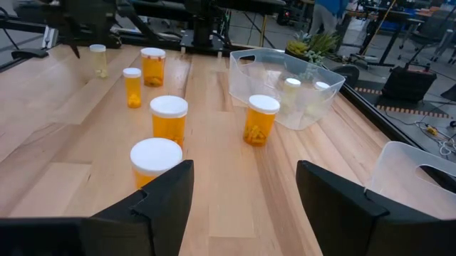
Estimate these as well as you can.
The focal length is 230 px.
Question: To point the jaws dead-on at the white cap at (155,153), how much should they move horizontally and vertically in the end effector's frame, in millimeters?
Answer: left: 77 and down: 40

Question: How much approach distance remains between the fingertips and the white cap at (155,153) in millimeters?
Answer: 96

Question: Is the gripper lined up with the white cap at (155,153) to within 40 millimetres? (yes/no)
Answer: No.

